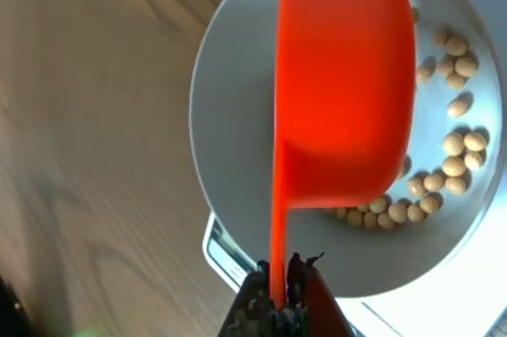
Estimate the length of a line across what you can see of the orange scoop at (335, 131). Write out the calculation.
Physical span ≈ 2.9 cm
Opposite edges: (275, 130), (407, 134)
Span in pixels = √((407 - 275)² + (134 - 130)²) = 132 px
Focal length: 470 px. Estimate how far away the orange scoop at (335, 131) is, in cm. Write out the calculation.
Depth = focal length × physical span / span in pixels = 470 × 2.9 / 132 = 10.3 cm
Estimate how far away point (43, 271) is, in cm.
47.4
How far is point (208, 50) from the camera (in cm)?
18.4
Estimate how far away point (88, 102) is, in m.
0.399
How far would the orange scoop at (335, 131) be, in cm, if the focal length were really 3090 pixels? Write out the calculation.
Depth = focal length × physical span / span in pixels = 3090 × 2.9 / 132 = 67.9 cm
